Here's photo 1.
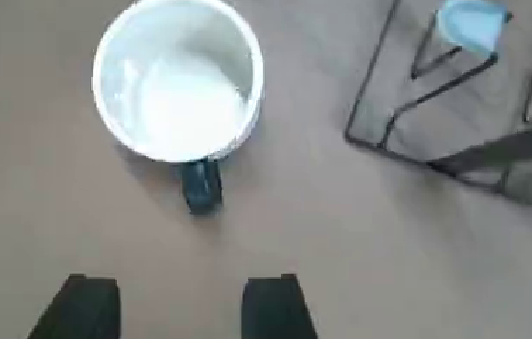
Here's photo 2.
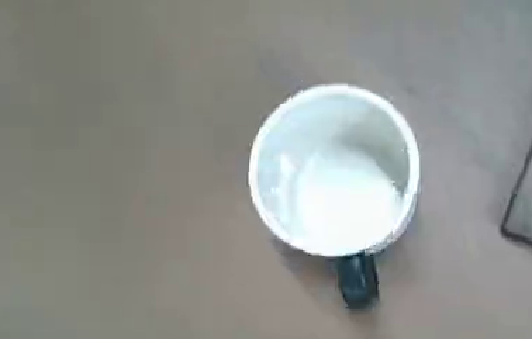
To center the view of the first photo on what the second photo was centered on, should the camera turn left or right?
Left
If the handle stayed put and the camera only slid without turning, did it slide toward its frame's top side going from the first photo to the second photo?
Yes
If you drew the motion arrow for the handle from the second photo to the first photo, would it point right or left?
Left
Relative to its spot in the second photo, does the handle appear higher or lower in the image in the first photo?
Higher
